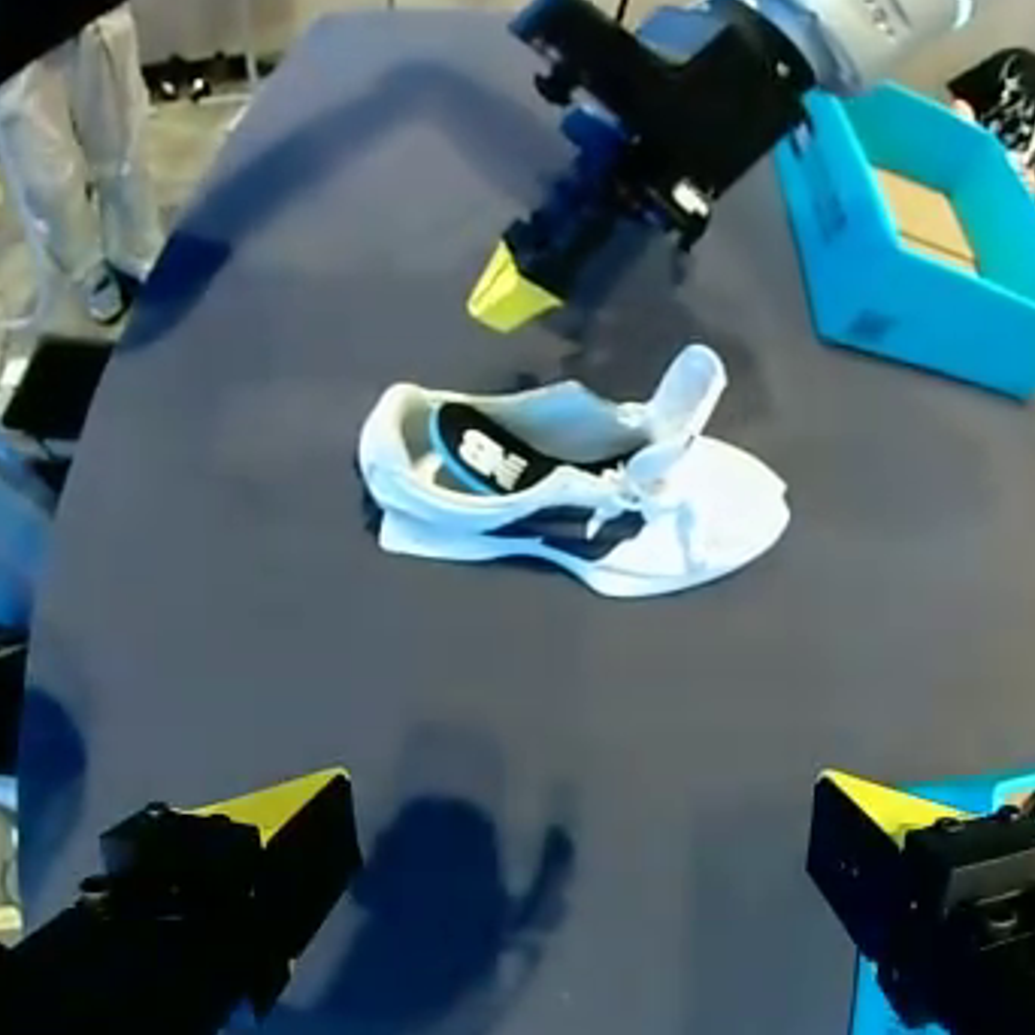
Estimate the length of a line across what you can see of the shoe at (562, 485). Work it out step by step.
Physical size ≈ 25.5 cm
Endpoints: (377, 510), (755, 460)
Size in pixels = sqrt((755 - 377)^2 + (510 - 460)^2) = 381 px
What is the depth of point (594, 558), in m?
0.41
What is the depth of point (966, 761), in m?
0.45
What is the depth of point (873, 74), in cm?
18.9
